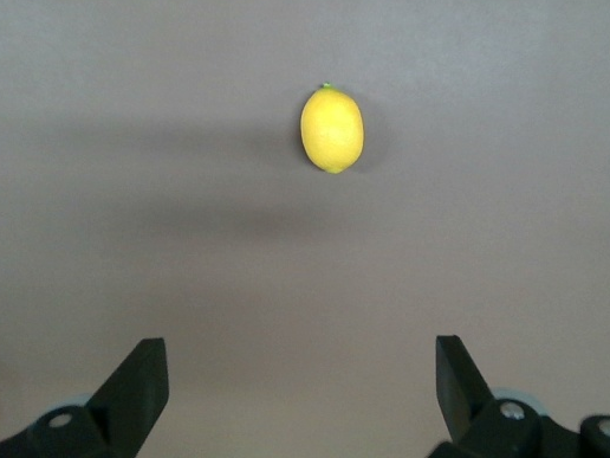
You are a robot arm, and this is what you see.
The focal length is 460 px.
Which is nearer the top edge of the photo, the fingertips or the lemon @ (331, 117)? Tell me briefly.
The lemon @ (331, 117) is closer to the top edge than the fingertips.
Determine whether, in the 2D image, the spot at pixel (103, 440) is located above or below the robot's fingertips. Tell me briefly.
In the 2D image, the spot at pixel (103, 440) is below the robot's fingertips.
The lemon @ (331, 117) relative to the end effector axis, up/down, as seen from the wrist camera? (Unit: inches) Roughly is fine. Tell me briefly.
Target offset 3 in up.
